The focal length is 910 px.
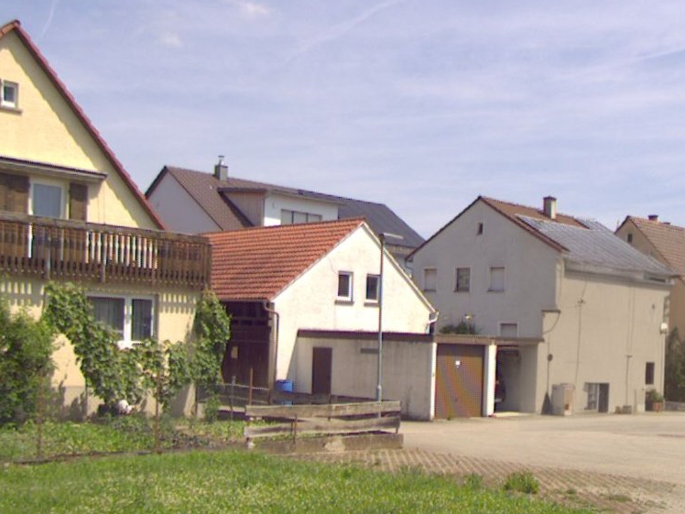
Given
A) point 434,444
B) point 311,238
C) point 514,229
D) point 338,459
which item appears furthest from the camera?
point 514,229

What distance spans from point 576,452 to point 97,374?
34.6 feet

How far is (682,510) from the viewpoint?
11.4m

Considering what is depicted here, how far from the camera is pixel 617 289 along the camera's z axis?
152ft

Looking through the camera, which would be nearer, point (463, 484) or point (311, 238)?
point (463, 484)

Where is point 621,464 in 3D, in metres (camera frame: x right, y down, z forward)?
(5.03, 3.59, 16.27)

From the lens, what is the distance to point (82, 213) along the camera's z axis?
2359 cm

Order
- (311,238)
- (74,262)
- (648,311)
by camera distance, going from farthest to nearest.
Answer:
(648,311), (311,238), (74,262)

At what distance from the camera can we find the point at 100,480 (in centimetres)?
1086

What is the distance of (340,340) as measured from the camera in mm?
29532

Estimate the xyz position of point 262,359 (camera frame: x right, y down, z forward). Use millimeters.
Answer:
(-2735, 3365, 30640)

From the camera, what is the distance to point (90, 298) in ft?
72.1

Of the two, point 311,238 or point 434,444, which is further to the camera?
point 311,238

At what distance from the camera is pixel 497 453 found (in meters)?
17.4

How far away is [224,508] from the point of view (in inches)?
370

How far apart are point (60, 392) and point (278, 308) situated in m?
10.7

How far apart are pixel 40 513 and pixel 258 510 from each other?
7.43 ft

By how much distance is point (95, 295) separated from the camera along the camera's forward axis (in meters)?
22.1

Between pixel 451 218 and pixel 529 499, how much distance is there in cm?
3622

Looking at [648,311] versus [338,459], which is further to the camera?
[648,311]

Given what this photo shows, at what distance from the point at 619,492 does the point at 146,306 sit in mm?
13915

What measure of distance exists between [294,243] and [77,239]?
38.0 feet

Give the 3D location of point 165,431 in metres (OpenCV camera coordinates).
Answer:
(-3.59, 3.38, 18.06)
